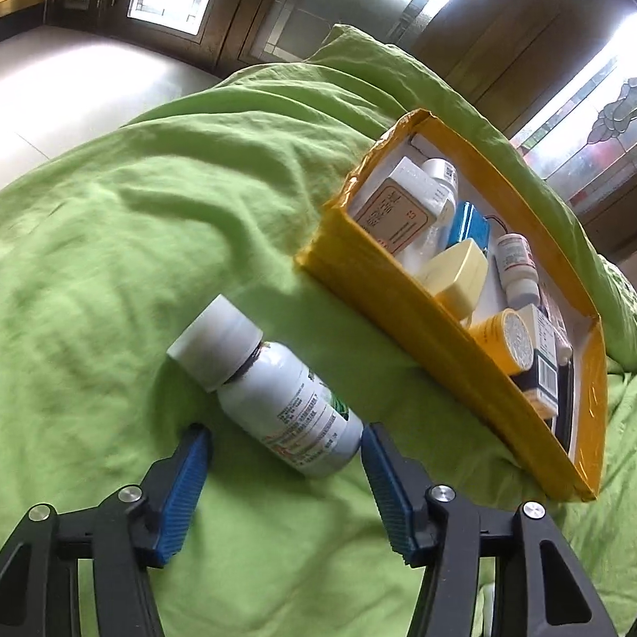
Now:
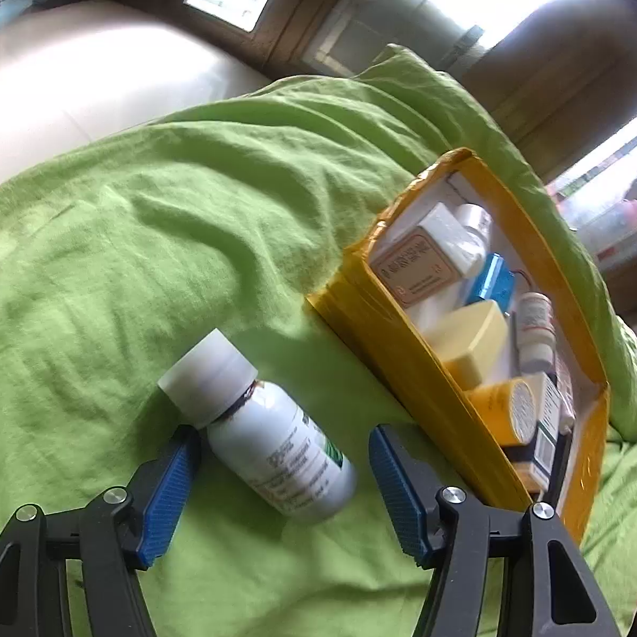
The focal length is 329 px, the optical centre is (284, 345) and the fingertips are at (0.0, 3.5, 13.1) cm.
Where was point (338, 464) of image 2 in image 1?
[345, 417]
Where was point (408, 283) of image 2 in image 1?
[388, 234]
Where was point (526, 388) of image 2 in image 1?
[518, 318]
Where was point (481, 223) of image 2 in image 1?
[447, 173]
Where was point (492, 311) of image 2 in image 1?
[471, 247]
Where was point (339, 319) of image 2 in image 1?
[329, 273]
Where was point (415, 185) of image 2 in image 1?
[379, 145]
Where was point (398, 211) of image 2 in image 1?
[367, 170]
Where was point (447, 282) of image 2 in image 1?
[423, 227]
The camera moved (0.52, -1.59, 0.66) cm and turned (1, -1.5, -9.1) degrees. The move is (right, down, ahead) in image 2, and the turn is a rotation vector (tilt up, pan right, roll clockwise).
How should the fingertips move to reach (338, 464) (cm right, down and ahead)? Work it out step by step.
In image 1: (345, 417)
Lens distortion: too large to triangulate
Depth by eye ≈ 10.8 cm
Right of the camera ≈ 1.9 cm
Down from the camera ≈ 4.1 cm
Offset = (right, down, depth) − fingertips = (1.9, 4.1, 10.8) − (0.0, 3.5, 13.1) = (1.9, 0.6, -2.3) cm
Between the fingers? yes
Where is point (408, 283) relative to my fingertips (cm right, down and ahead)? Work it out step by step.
In image 1: (388, 234)
Lens distortion: too large to triangulate
Depth by eye ≈ 16.1 cm
Right of the camera ≈ 6.5 cm
Down from the camera ≈ -3.3 cm
Offset = (right, down, depth) − fingertips = (6.5, -3.3, 16.1) − (0.0, 3.5, 13.1) = (6.5, -6.8, 3.0) cm
Between the fingers? no
